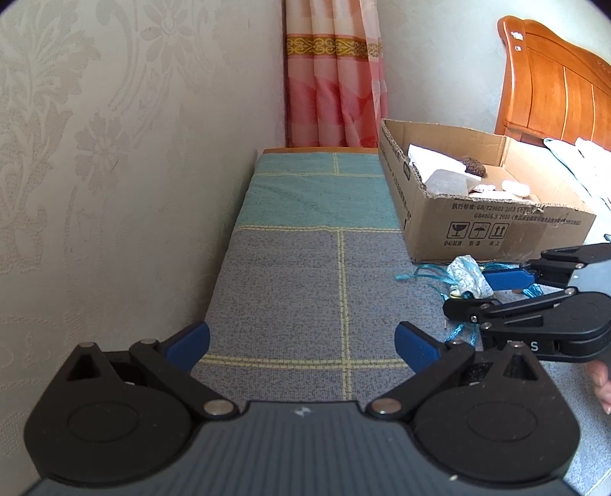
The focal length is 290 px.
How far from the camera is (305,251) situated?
0.914ft

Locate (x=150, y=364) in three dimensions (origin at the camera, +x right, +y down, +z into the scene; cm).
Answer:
(-4.7, 3.3, 7.4)

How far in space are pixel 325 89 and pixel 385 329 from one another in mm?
725

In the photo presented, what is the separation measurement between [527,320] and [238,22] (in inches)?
17.76

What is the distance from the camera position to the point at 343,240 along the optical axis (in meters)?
0.29

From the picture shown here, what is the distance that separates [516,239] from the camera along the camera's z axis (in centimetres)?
22.7

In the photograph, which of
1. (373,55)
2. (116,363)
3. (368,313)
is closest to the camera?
(116,363)

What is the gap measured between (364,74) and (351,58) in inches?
2.44

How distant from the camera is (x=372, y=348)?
0.20m

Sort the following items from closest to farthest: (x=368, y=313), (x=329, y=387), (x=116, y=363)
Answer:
(x=116, y=363)
(x=329, y=387)
(x=368, y=313)

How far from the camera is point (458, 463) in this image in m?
0.04

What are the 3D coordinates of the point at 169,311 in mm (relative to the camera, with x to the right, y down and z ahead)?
(-102, 42, 200)

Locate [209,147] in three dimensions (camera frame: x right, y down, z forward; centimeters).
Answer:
(-9.4, -11.1, 26.5)

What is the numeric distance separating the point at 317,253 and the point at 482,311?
16.2 cm

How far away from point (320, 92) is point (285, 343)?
28.93 inches

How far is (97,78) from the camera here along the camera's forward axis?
3.85 inches

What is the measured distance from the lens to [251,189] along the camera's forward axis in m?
0.37

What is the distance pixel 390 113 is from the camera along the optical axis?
3.574 feet

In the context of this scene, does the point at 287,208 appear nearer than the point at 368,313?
No

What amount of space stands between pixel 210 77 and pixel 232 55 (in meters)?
0.09

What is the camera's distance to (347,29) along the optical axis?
59.2 centimetres

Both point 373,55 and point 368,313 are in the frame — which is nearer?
point 368,313
